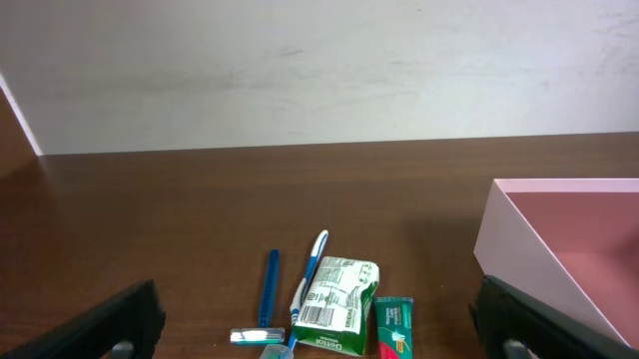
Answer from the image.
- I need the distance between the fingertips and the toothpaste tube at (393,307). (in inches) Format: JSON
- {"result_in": 8.4}
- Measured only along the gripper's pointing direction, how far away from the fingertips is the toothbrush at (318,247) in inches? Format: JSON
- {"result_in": 8.5}
